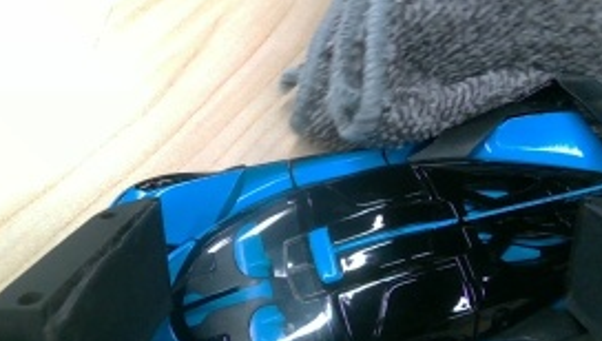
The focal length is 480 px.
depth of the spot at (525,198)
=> 10.5 cm
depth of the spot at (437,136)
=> 12.4 cm
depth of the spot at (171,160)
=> 14.9 cm
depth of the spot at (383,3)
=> 11.7 cm
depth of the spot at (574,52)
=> 12.4 cm
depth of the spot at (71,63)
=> 17.3 cm
